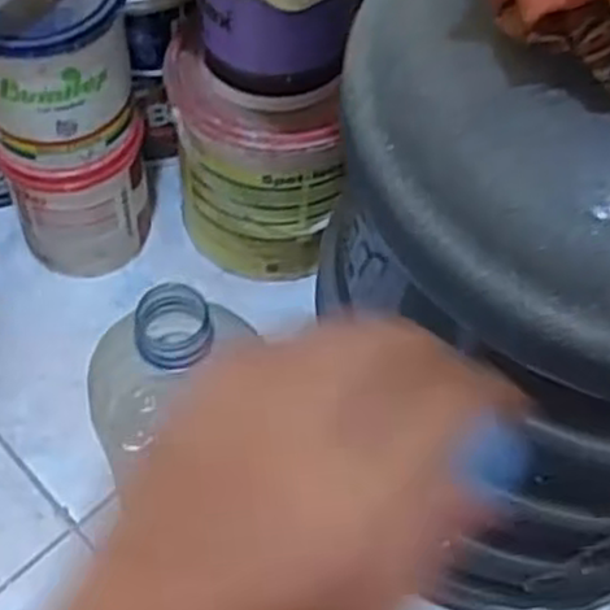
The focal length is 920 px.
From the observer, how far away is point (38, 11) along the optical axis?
0.534 meters

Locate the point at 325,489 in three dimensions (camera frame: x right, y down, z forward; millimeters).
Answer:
(4, 45, 226)

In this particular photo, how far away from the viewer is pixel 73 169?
617mm

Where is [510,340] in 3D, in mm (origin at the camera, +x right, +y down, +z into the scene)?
(71, 13, 334)

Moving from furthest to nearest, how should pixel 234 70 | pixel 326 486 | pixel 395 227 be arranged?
pixel 234 70 > pixel 395 227 > pixel 326 486

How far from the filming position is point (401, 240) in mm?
350

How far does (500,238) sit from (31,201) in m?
0.434

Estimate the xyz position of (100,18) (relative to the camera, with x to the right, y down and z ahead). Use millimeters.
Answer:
(-123, -171, 543)

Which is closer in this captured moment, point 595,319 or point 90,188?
point 595,319

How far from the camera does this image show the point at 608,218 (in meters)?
0.309

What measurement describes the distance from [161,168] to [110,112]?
0.186 metres

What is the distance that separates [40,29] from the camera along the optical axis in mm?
532

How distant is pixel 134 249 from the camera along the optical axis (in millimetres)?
721

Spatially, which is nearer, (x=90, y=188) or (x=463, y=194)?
(x=463, y=194)

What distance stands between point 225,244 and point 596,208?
43.6 centimetres

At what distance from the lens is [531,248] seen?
1.036 ft

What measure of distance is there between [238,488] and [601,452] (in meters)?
0.202

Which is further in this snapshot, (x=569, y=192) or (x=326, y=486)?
(x=569, y=192)

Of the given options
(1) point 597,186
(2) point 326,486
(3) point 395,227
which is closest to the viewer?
(2) point 326,486

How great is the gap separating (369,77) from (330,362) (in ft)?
0.555

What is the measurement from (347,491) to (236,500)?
0.027m

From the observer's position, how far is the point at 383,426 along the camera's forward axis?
235mm

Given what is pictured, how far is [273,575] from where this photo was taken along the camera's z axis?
0.223m
